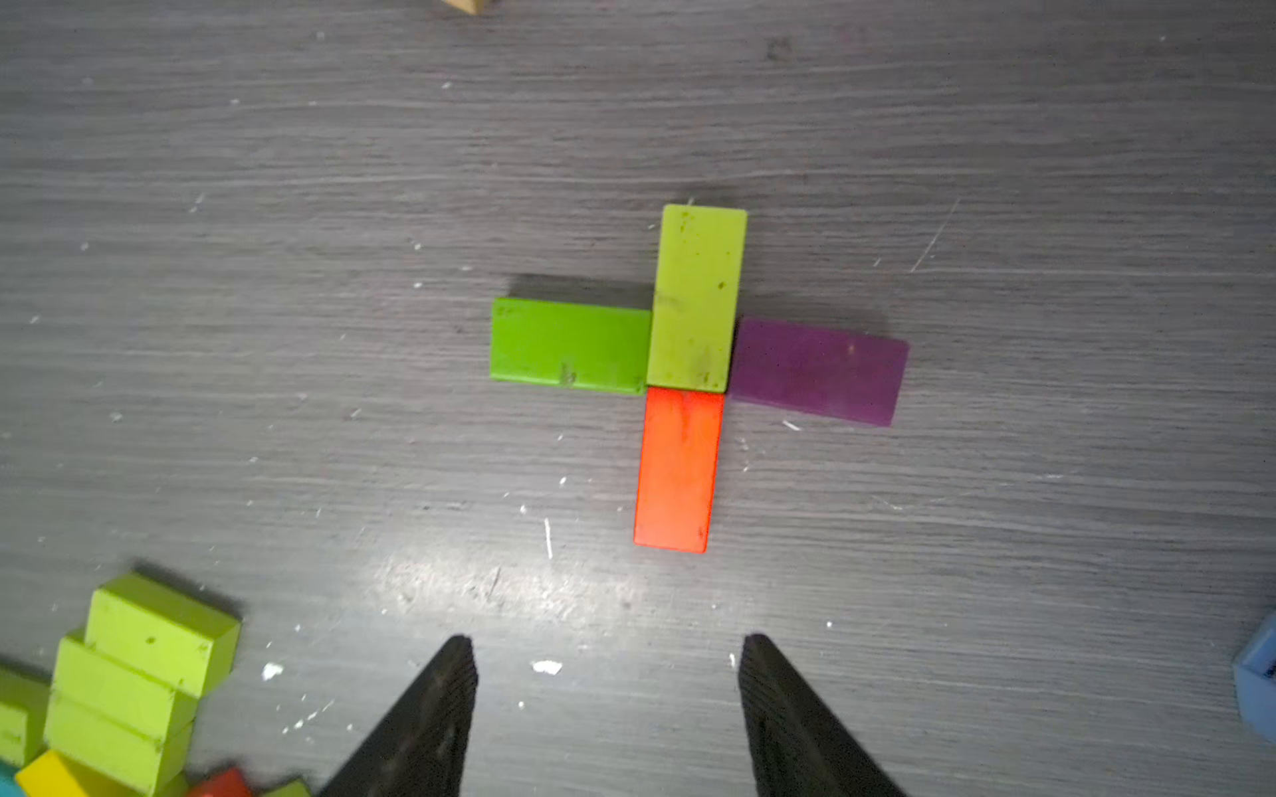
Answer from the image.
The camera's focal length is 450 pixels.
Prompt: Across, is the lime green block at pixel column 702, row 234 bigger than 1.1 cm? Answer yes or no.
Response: Yes.

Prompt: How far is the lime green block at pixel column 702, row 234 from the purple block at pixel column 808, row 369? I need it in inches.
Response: approx 2 in

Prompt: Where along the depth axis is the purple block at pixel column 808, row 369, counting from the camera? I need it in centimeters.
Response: 16 cm from the camera.

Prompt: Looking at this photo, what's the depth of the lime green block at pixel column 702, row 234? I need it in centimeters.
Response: 16 cm, roughly.

